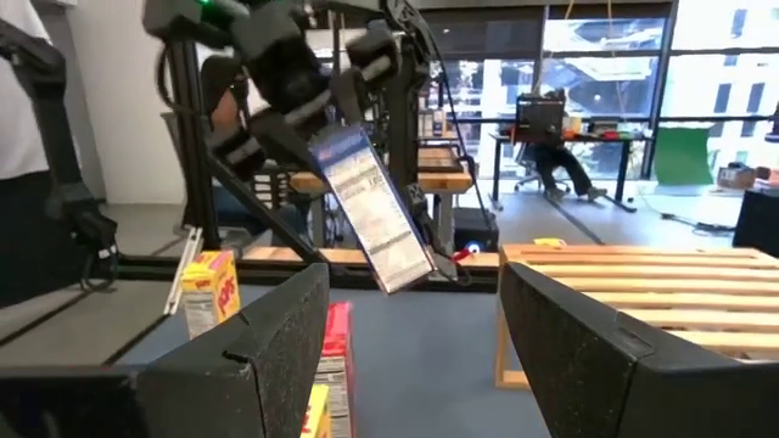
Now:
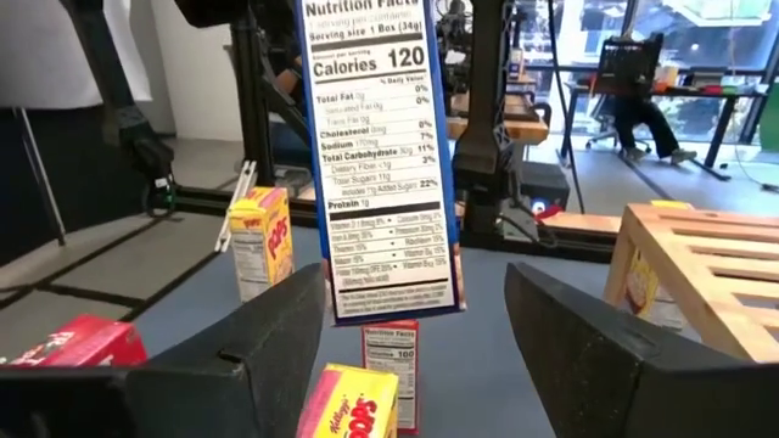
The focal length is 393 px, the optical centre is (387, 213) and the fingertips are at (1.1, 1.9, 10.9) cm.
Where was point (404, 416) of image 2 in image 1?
[340, 433]
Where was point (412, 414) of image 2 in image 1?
[348, 430]
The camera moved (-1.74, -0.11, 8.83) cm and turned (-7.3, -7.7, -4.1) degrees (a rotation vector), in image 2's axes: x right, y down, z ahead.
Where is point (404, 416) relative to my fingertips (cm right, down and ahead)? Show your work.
Match in image 1: (340, 433)
Lens distortion: small
With the camera's turn undone = (340, 433) rotated by (7.3, 7.7, 4.1) degrees = (381, 368)
Parallax in y = 368 − 416 = -48 px
Pixels from centre = 368 − 213 = 155 px
Depth = (focal length × move down − pixels from centre × move ahead) ÷ parallax = (393 × (-0.11) − 155 × 8.83) ÷ (-48) = (-43.23 − 1368.65) ÷ (-48) = -1411.88 ÷ (-48) = 29.4 cm
Right of the camera = (x − centre x) × depth ÷ focal length = (404 − 387) × 29.4 ÷ 393 = 1.3 cm
Down from the camera = (y − centre y) × depth ÷ focal length = (416 − 213) × 29.4 ÷ 393 = 15.2 cm
From the fingertips = (right, down, depth) − fingertips = (1.3, 15.2, 29.4) − (1.1, 1.9, 10.9) = (0.2, 13.3, 18.5) cm
Would closing now pinch that exact spot? no
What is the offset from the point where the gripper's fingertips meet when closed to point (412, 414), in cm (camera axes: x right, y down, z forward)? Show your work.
Match in image 1: (348, 430)
Lens distortion: small
With the camera's turn undone = (348, 430) rotated by (7.3, 7.7, 4.1) degrees = (389, 366)
Parallax in y = 366 − 414 = -48 px
Pixels from centre = 366 − 213 = 153 px
Depth = (focal length × move down − pixels from centre × move ahead) ÷ parallax = (393 × (-0.11) − 153 × 8.83) ÷ (-48) = (-43.23 − 1350.99) ÷ (-48) = -1394.22 ÷ (-48) = 29.0 cm
Right of the camera = (x − centre x) × depth ÷ focal length = (412 − 387) × 29.0 ÷ 393 = 1.8 cm
Down from the camera = (y − centre y) × depth ÷ focal length = (414 − 213) × 29.0 ÷ 393 = 14.8 cm
From the fingertips = (right, down, depth) − fingertips = (1.8, 14.8, 29.0) − (1.1, 1.9, 10.9) = (0.7, 12.9, 18.1) cm
Would closing now pinch that exact spot? no
